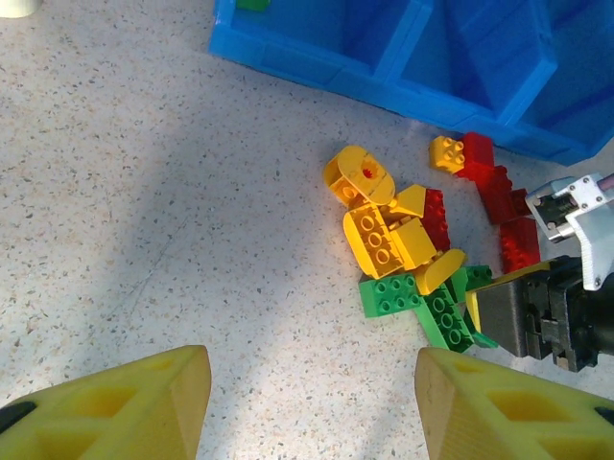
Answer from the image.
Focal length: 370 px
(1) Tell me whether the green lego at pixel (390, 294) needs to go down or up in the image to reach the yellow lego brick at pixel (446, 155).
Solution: Up
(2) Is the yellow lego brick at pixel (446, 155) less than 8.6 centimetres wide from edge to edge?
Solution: Yep
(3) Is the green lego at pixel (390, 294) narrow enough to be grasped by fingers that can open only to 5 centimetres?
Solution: Yep
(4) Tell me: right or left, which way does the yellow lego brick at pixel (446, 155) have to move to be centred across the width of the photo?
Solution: Left
